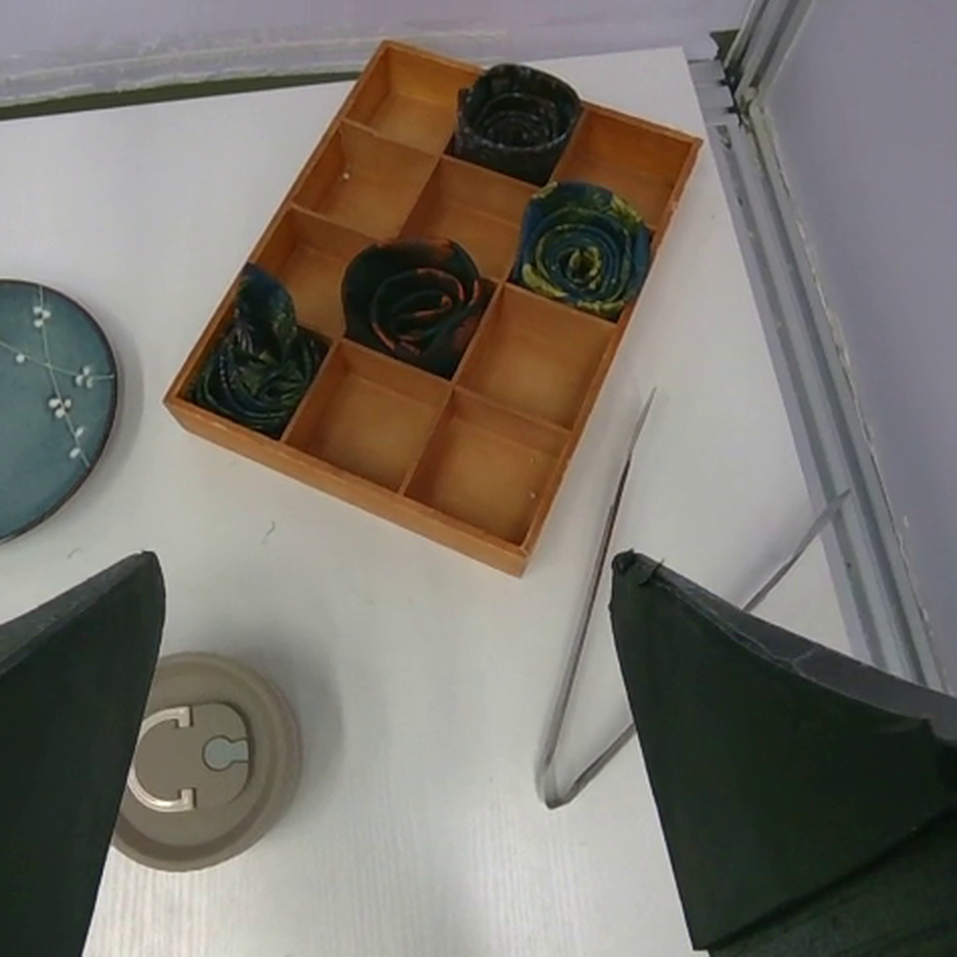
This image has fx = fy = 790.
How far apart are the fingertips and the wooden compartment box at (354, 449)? Distance is 400 millimetres.
